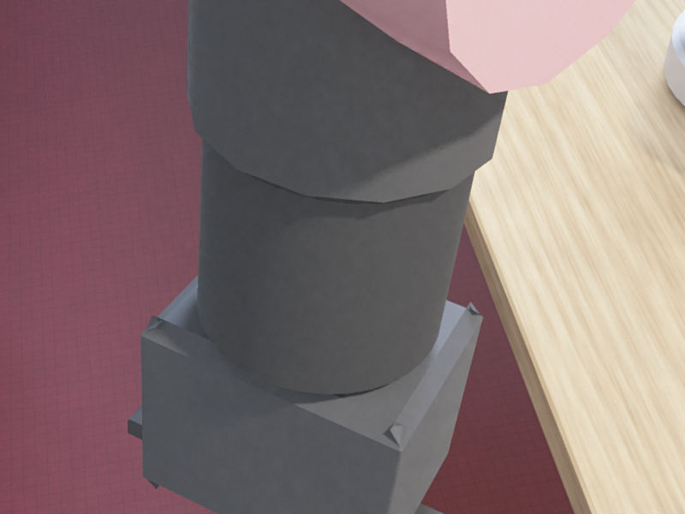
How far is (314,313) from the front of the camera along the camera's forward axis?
0.220 metres

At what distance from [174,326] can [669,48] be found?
63.4 cm

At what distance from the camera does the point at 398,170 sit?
19.6 cm

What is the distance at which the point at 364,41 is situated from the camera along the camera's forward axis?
17.8cm

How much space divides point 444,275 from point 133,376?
1.563 meters

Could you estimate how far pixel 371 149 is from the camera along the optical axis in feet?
0.629

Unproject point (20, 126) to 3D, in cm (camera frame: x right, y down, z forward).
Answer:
(-62.3, -25.3, 213.1)

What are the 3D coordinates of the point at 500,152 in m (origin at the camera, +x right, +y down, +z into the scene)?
(0.108, -0.071, 0.754)

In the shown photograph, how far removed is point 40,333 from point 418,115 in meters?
1.694

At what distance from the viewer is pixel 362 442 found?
238mm

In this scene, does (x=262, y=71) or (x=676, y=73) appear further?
(x=676, y=73)

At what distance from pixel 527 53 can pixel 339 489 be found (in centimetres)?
11.9

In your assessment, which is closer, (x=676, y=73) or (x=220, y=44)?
(x=220, y=44)

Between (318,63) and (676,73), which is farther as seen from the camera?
(676,73)

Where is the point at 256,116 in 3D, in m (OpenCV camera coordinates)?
(-0.015, -0.025, 0.193)

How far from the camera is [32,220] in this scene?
196.6cm

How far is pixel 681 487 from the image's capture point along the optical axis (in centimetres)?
58.4

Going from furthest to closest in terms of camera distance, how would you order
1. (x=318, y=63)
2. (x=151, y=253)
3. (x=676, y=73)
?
1. (x=151, y=253)
2. (x=676, y=73)
3. (x=318, y=63)

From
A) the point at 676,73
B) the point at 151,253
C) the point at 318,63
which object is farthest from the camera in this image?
the point at 151,253

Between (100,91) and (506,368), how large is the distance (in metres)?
1.007

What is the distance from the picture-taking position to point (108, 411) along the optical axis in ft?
5.577

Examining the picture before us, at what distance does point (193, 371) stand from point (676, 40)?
2.051 feet

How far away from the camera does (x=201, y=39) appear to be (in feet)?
0.644
